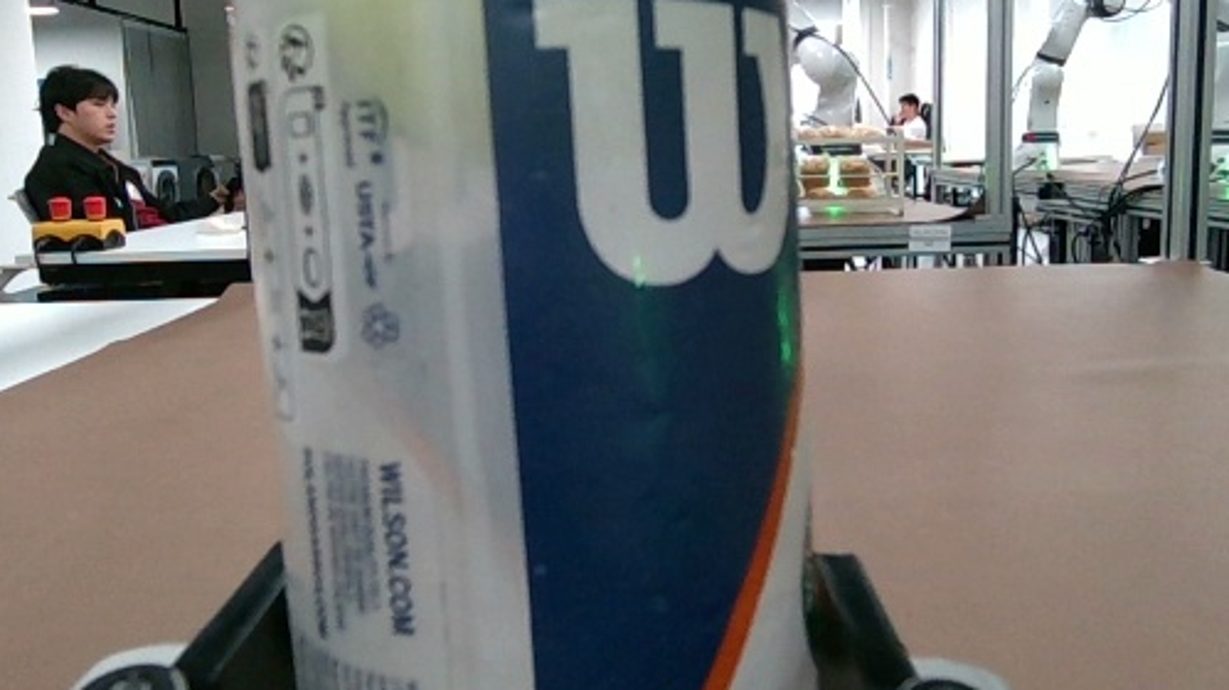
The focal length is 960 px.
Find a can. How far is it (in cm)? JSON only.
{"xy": [511, 23], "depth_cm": 9.3}
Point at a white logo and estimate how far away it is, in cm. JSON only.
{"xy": [653, 250], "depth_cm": 10.1}
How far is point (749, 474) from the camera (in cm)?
10.8
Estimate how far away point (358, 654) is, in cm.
10.5
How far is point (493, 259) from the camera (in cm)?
9.7
